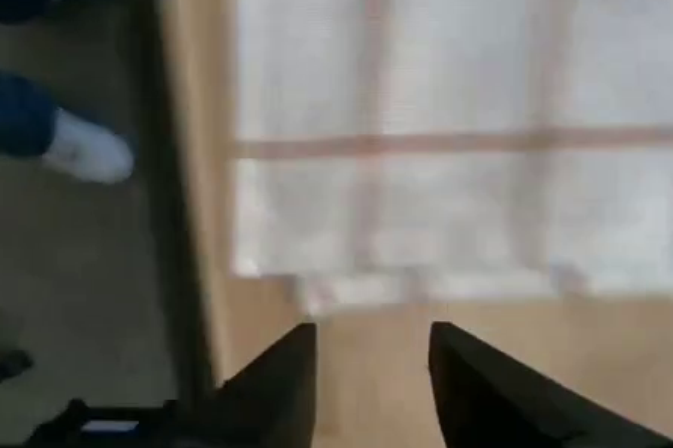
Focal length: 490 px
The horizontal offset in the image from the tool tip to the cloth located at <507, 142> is 4.9 cm right.
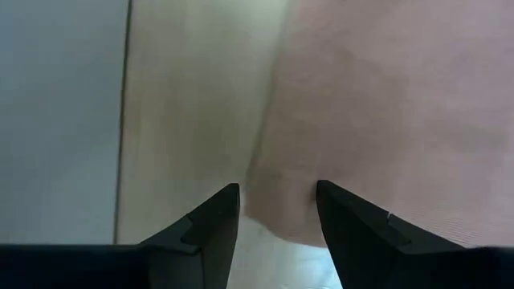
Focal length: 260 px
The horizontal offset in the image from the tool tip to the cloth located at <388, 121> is 4.8 cm right.
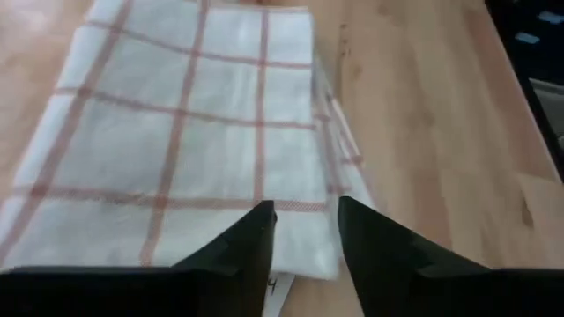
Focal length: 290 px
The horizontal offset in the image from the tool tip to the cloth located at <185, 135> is 8.4 cm left.
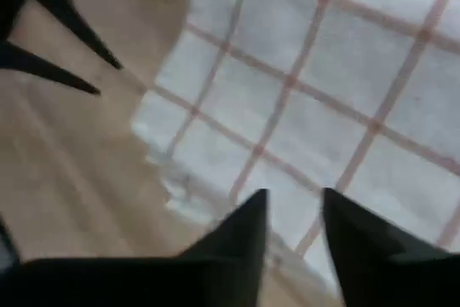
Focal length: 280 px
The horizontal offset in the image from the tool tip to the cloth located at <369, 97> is 5.9 cm right.
